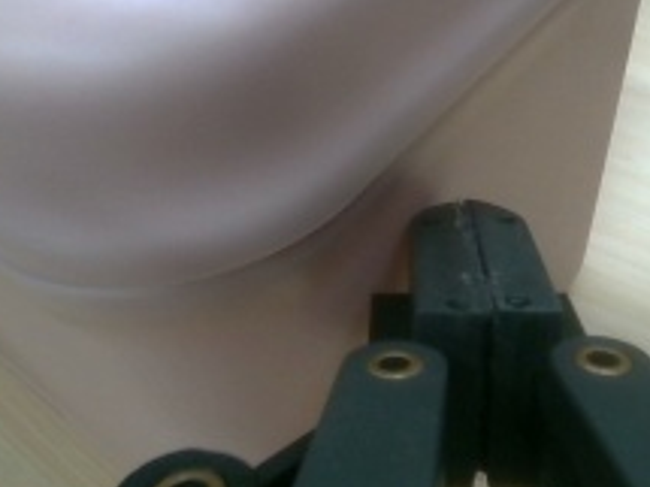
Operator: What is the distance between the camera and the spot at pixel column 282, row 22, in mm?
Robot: About 67 millimeters.
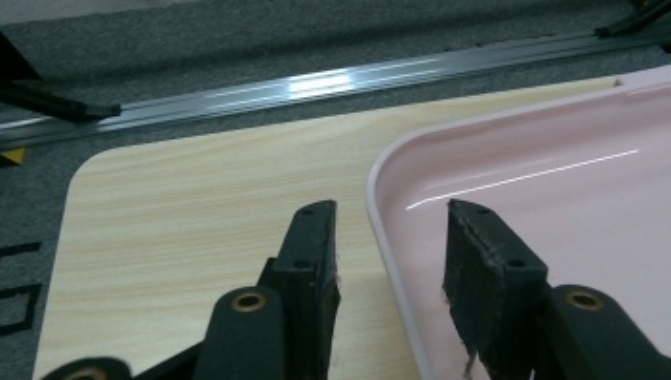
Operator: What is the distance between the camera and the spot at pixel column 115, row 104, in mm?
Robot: About 1158 millimeters.
